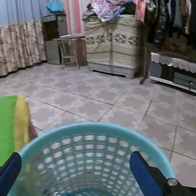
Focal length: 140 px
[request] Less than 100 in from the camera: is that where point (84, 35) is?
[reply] Yep.
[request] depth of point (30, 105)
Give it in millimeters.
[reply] Around 1319 mm.
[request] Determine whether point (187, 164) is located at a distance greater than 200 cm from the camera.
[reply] Nope.
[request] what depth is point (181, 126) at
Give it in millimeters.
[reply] Around 1038 mm.
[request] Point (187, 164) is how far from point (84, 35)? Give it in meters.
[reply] Around 2.204 m.
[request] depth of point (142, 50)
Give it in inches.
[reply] Around 74.5 in.
